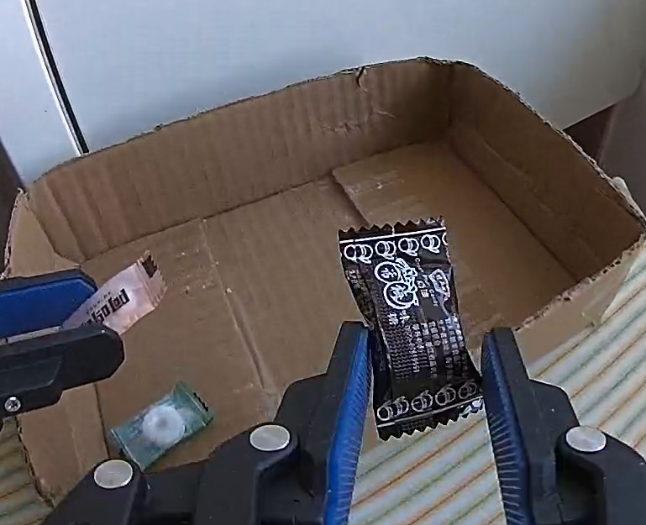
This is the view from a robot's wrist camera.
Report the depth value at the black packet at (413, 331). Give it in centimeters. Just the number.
11.9

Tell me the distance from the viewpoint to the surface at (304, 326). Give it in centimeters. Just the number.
24.2

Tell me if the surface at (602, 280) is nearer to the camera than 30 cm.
yes

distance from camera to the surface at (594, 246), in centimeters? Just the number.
22.2

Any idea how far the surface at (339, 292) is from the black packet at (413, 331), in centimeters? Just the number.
13.4

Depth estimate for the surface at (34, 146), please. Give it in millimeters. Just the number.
247

